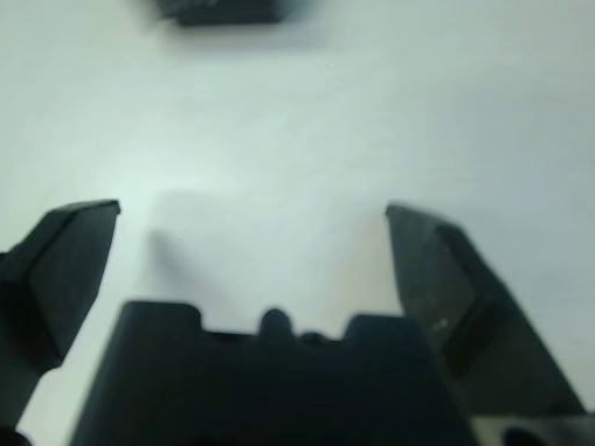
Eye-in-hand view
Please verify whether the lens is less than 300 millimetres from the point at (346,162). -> Yes.
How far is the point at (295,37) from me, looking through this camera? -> 135 millimetres.
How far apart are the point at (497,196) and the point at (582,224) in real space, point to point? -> 26 millimetres.
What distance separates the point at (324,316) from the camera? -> 114 millimetres.
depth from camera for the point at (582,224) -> 119 millimetres.
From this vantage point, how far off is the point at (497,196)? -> 121 millimetres.
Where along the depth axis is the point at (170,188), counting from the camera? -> 123 millimetres.
